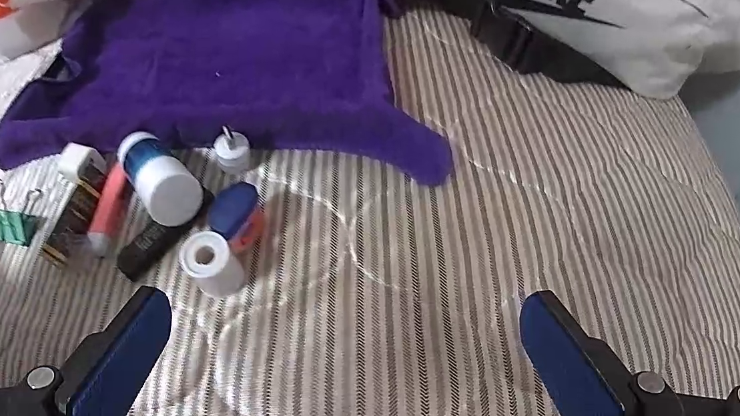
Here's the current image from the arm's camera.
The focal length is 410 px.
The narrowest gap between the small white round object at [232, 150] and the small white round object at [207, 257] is 2.4 inches.
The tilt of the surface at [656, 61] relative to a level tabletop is 80 degrees.
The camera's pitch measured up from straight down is 33 degrees.
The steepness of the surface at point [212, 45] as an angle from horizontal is 1 degree.
